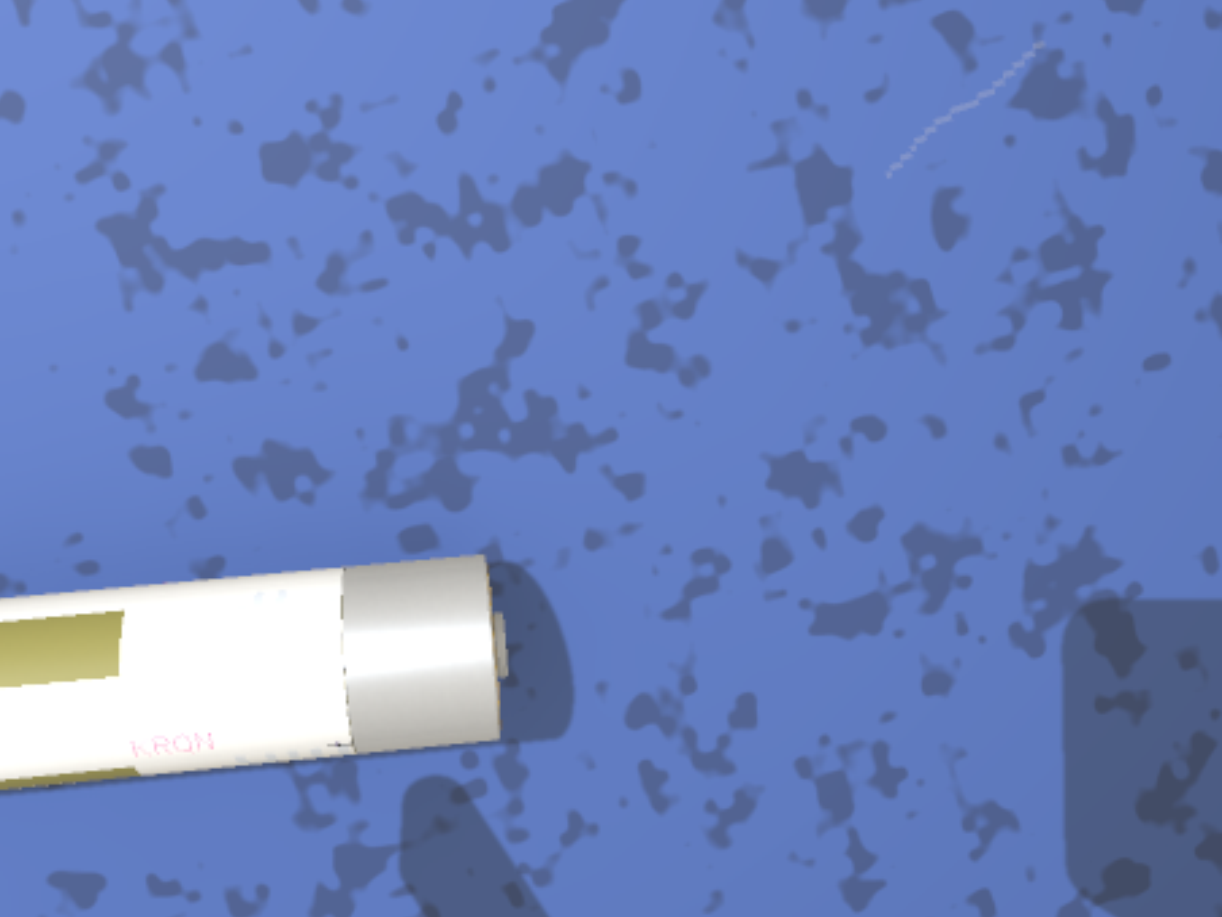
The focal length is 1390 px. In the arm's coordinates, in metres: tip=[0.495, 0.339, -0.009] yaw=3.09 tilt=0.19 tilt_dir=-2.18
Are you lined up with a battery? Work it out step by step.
Battery: pixel (166, 677)
Where the gripper would land: (511, 548)
Error right in the image ≈ -0.038 m
Error up in the image ≈ -0.007 m
Image right, in the arm's axes = (cos(yaw), sin(yaw)) = (cos(3.09), sin(3.09)) = (-0.999, 0.052)
Image up, in the arm's axes = (-sin(yaw), cos(yaw)) = (-0.052, -0.999)
Move = error right × image right + error up × image up = -0.038 × (-0.999, 0.052) + (-0.007) × (-0.052, -0.999) = (0.038, 0.005) m
Goal = tip + move = (0.495, 0.339) + (0.038, 0.005) = (0.533, 0.344) m
Distance to move = √(0.038² + 0.005²) = 0.038 m
Lined up (within 0.02 m)? 0.038 ≥ 0.02, so no
